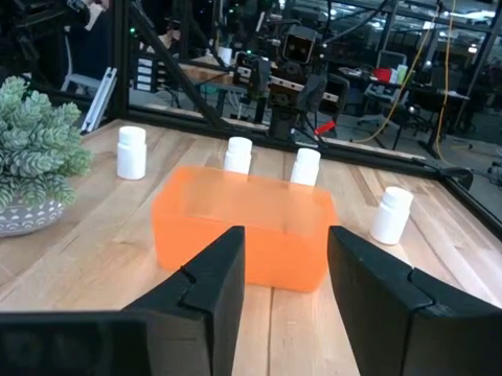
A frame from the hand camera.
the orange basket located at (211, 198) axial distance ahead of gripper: 290 millimeters
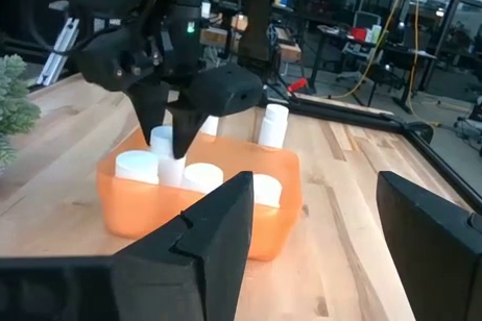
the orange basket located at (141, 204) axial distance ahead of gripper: 158 millimeters
